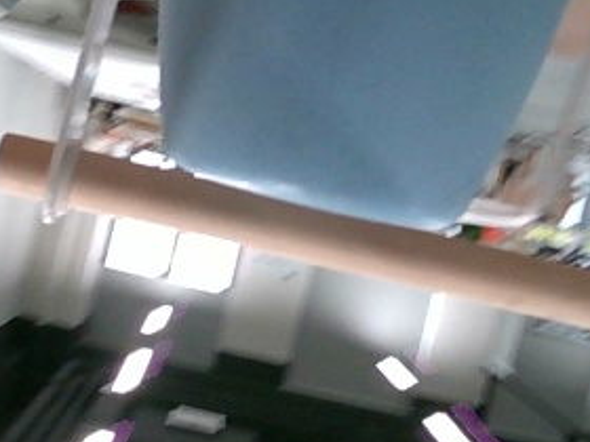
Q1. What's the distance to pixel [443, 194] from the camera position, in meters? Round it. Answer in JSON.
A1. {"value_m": 0.18}

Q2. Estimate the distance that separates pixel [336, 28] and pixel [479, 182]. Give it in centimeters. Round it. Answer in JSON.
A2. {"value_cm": 5}

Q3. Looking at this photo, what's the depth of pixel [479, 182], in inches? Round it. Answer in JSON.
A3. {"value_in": 7}

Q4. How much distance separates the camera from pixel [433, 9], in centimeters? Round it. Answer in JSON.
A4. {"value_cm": 16}

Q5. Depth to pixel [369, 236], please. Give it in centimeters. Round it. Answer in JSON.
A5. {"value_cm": 19}

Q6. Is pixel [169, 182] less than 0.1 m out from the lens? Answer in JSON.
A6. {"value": false}

